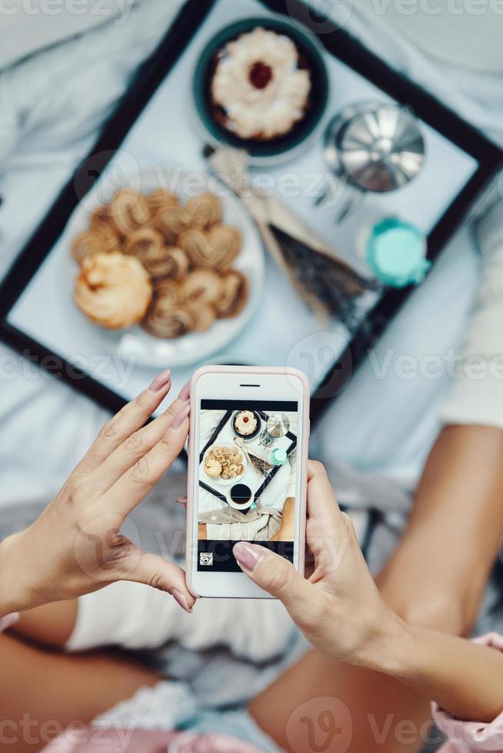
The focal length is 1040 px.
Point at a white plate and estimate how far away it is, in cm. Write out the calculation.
Pixel: (243, 263)
Opposite edges: (164, 167), (194, 363)
Span in pixels = sqrt((194 - 164)^2 + (363 - 167)^2) = 198 px
Physical span: about 18.5 cm
Depth = focal length * physical span / span in pixels = 1040 * 18.5 / 198 = 97.2 cm
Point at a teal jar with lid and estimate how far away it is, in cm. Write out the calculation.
Pixel: (397, 253)
Opposite edges: (380, 220), (415, 284)
Span in pixels = sqrt((415 - 380)^2 + (284 - 220)^2) = 73 px
Physical span: about 6.7 cm
Depth = focal length * physical span / span in pixels = 1040 * 6.7 / 73 = 95.5 cm
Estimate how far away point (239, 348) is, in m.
0.998
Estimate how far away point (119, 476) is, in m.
0.744
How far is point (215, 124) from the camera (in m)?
0.970
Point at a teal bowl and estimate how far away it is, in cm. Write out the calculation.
Pixel: (315, 94)
Opposite edges: (260, 16), (266, 162)
Span in pixels = sqrt((266 - 260)^2 + (162 - 16)^2) = 146 px
Physical span: about 13.6 cm
Depth = focal length * physical span / span in pixels = 1040 * 13.6 / 146 = 96.9 cm
